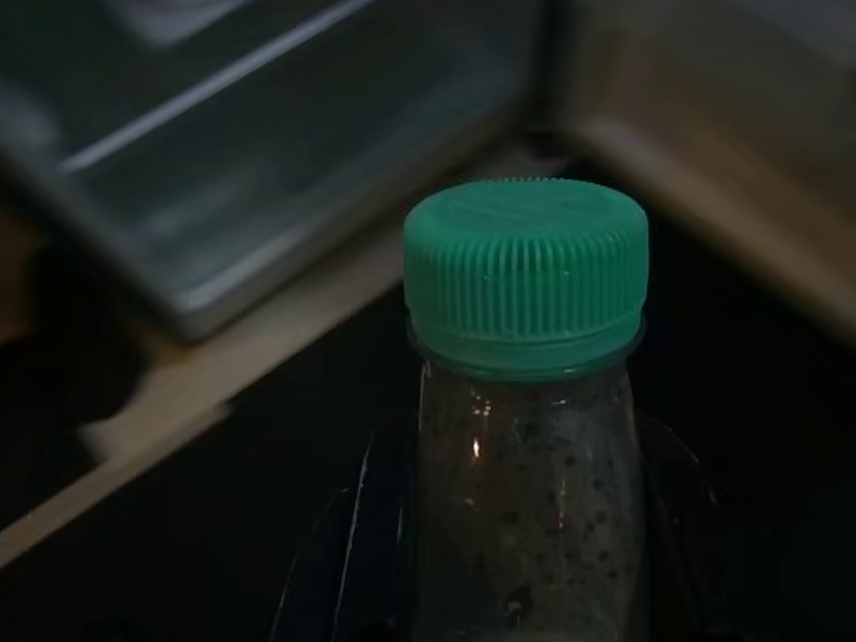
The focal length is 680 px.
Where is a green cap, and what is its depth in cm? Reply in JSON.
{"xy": [526, 270], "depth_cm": 6.9}
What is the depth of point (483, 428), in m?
0.076
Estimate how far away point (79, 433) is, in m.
0.694
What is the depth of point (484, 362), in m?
0.073
